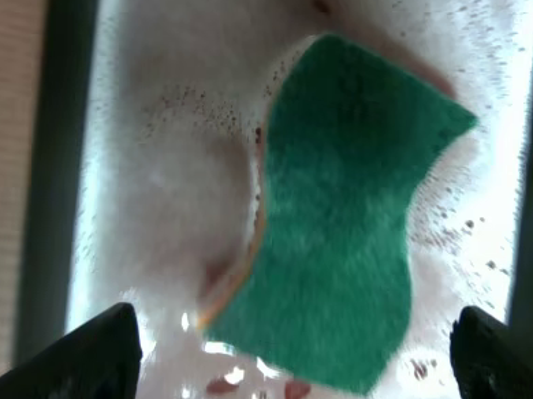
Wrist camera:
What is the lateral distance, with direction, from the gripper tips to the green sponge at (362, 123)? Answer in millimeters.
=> right: 24mm
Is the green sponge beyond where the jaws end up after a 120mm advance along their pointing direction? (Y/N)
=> N
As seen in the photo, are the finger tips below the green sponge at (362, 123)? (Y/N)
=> Y
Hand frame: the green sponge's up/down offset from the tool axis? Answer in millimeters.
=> up: 18mm
